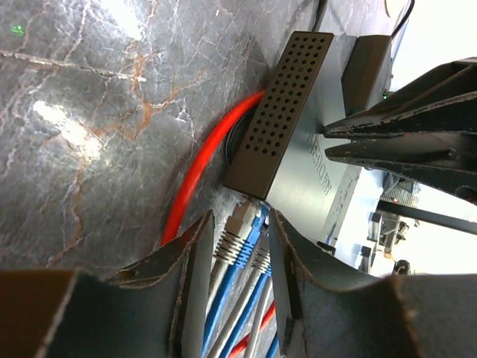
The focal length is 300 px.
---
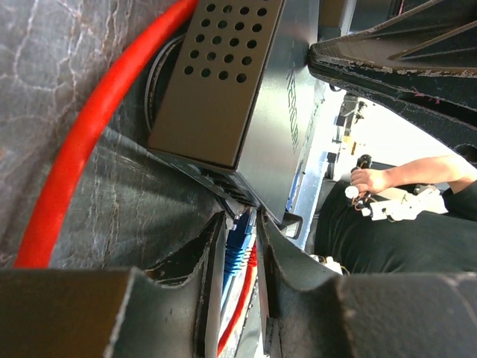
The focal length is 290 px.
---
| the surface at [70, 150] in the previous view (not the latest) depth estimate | 9.3 cm |
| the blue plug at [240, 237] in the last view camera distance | 14.8 cm |
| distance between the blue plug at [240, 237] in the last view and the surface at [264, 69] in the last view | 8.9 cm |
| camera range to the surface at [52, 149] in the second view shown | 6.5 cm |
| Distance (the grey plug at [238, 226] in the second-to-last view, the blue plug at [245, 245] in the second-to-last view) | 1.2 cm |
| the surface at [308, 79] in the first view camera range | 15.7 cm |
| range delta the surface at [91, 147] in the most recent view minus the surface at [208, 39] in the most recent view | -2.0 cm |
